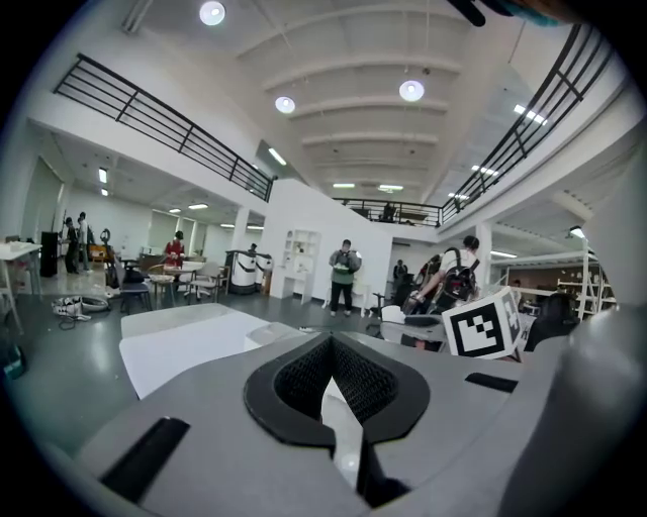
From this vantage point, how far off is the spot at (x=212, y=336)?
0.53 meters
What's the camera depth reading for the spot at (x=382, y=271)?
3.66 meters
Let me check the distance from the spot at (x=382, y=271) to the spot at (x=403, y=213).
2.84 meters
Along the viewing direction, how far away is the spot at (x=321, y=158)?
6.35 meters
